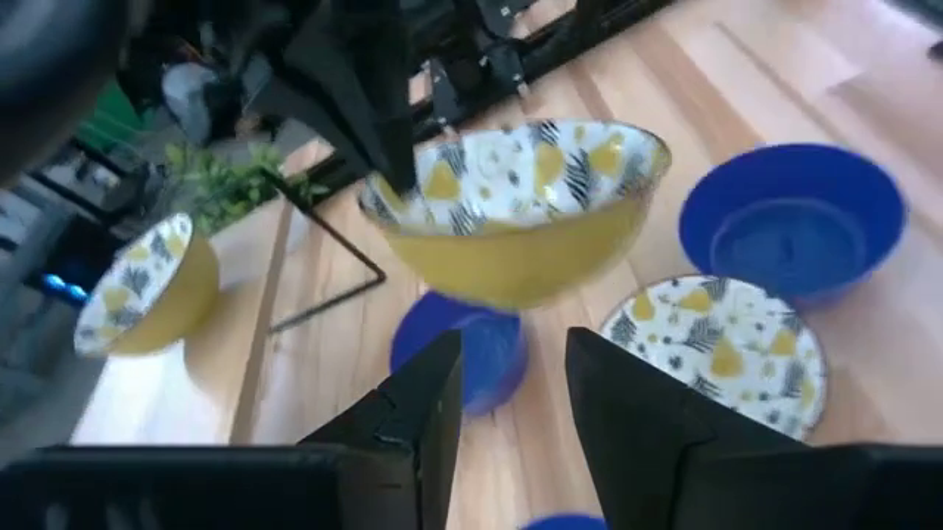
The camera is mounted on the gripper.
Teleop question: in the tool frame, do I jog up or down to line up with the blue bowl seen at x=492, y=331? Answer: down
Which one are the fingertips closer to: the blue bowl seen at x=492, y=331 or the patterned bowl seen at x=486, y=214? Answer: patterned bowl
